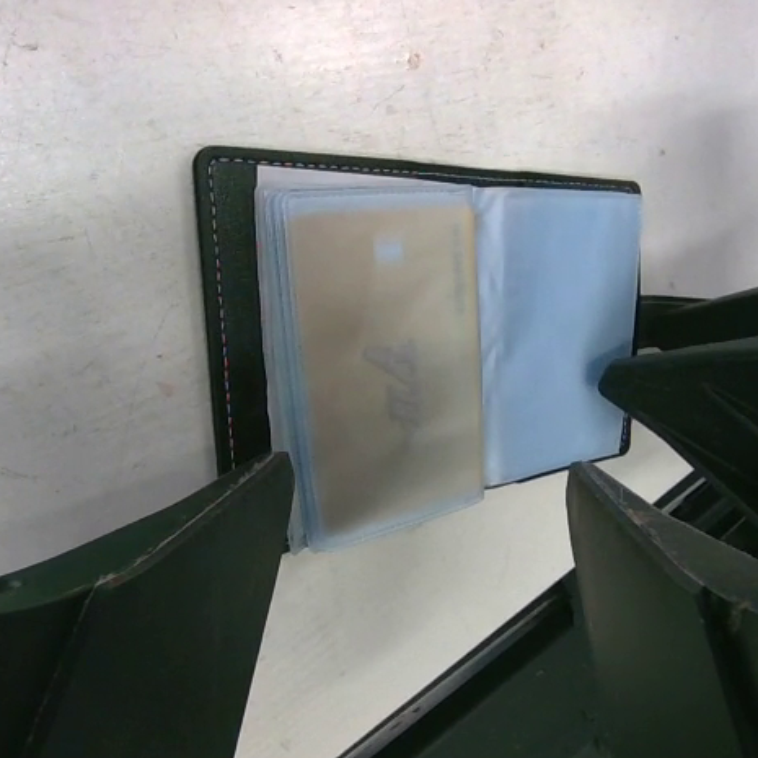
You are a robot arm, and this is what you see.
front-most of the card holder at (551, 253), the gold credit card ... the gold credit card
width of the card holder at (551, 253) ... 103mm
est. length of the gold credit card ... 88mm
